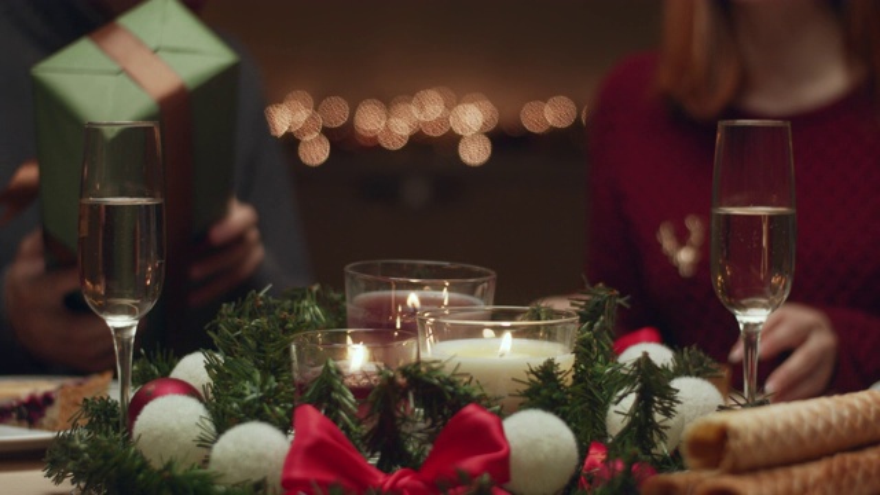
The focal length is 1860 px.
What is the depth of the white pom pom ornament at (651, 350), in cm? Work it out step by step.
Edge pixels: (618, 355), (673, 357)
Real size: about 3.9 cm
Size in the image = sqrt((673 - 618)^2 + (357 - 355)^2) = 55 px
Depth = focal length * real size / size in the image = 1860 * 3.9 / 55 = 131.9 cm
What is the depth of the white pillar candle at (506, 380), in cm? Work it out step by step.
Edge pixels: (421, 357), (572, 366)
Real size: about 9.7 cm
Size in the image = sqrt((572 - 421)^2 + (366 - 357)^2) = 151 px
Depth = focal length * real size / size in the image = 1860 * 9.7 / 151 = 119.5 cm
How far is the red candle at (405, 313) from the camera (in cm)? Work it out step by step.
Edge pixels: (347, 304), (486, 304)
Real size: about 10.1 cm
Size in the image = 486 - 347 = 139 px
Depth = focal length * real size / size in the image = 1860 * 10.1 / 139 = 135.2 cm
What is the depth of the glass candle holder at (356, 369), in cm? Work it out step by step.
Edge pixels: (290, 358), (418, 358)
Real size: about 8.1 cm
Size in the image = 418 - 290 = 128 px
Depth = focal length * real size / size in the image = 1860 * 8.1 / 128 = 117.7 cm
